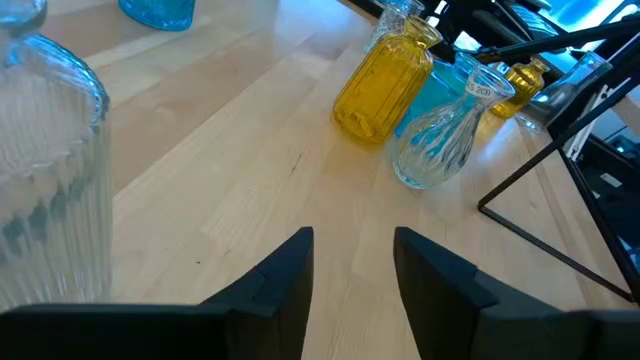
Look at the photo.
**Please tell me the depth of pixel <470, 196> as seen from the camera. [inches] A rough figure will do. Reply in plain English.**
The depth of pixel <470, 196> is 13 in.

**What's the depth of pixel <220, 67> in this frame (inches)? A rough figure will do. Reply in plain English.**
The z-distance from the camera to pixel <220, 67> is 12 in.

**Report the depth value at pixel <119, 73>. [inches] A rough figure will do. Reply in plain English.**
The z-distance from the camera to pixel <119, 73> is 9 in.

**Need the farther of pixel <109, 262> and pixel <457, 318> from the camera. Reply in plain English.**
Of the two, pixel <109, 262> and pixel <457, 318>, the farther is pixel <109, 262>.

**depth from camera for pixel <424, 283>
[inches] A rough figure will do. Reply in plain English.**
In this image, the depth of pixel <424, 283> is roughly 3 in.

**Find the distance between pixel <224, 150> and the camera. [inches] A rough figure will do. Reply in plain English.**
The camera depth at pixel <224, 150> is 9 in.

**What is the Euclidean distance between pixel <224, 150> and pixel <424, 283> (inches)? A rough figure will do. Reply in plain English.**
The Euclidean distance from pixel <224, 150> to pixel <424, 283> measures 7 in.

